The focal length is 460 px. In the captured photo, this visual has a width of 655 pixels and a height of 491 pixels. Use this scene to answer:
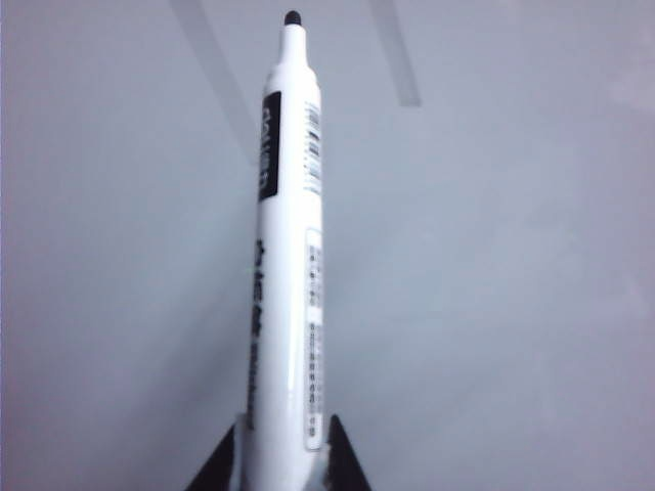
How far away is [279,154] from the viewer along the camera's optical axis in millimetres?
101

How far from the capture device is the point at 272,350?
8.6 cm

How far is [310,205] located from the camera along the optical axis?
0.326 feet

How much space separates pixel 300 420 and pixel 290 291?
0.078ft

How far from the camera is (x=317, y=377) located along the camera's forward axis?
0.291 ft

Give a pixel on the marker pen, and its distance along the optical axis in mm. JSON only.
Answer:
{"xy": [290, 255], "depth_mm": 93}

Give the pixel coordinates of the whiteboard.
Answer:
(512, 307)

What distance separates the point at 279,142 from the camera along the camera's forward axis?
10.2 cm

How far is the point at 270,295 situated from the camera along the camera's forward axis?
9.0cm

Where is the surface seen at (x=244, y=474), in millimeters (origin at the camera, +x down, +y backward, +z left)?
(39, -79, 15)

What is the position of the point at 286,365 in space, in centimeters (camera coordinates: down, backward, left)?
(2.2, -8.5, 0.9)

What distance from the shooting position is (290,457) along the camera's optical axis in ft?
0.26

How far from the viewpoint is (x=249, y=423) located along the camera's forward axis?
8.4cm
